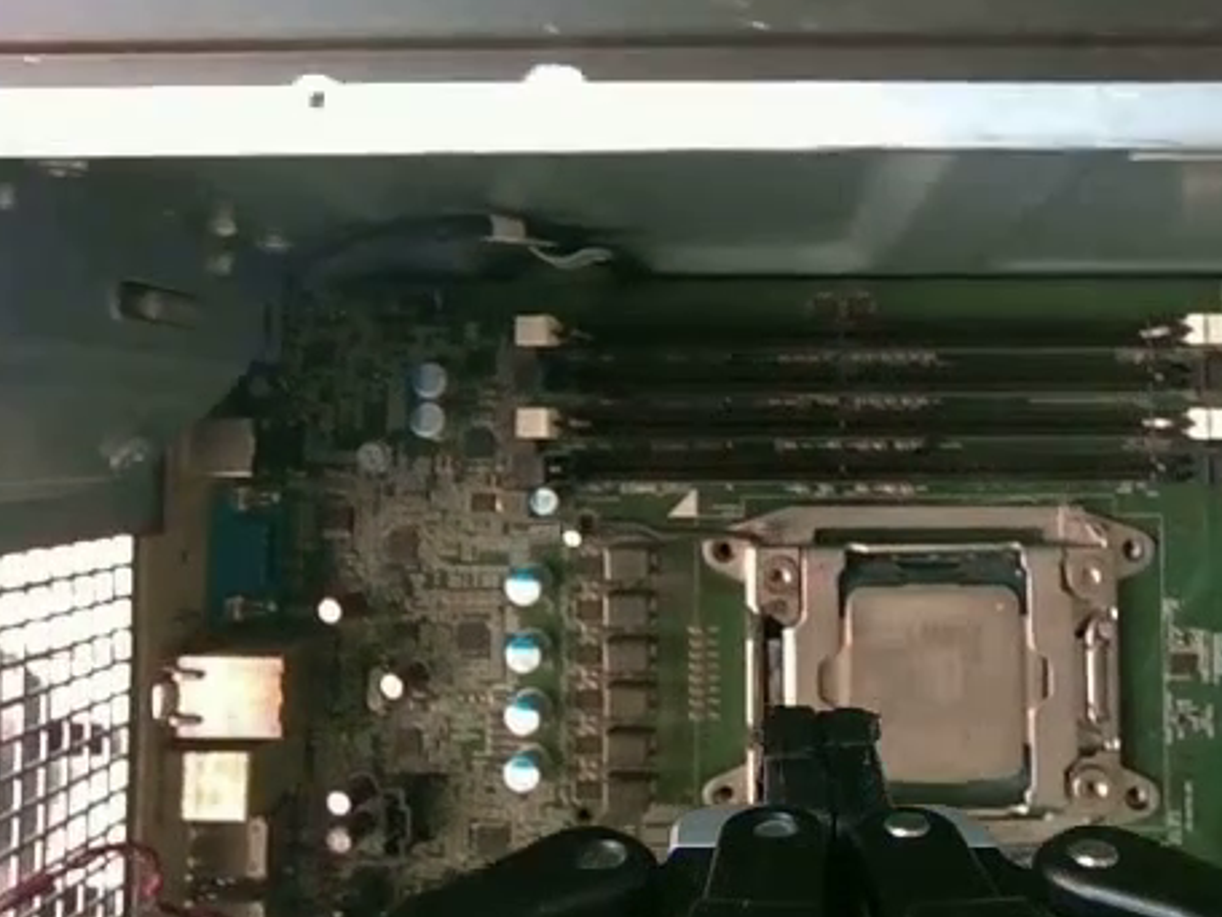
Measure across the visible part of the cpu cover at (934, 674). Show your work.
Real span ≈ 8.2 cm
Edge pixels: (749, 674), (1116, 674)
Apparent span = 1116 − 749 = 367 px
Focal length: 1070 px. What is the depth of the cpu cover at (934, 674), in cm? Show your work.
Depth = focal length × real span / apparent span = 1070 × 8.2 / 367 = 23.9 cm
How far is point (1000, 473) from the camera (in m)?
0.243
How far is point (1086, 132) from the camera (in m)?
0.100
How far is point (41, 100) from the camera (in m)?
0.102
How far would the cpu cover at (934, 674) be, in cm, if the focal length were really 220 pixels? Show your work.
Depth = focal length × real span / apparent span = 220 × 8.2 / 367 = 4.9 cm
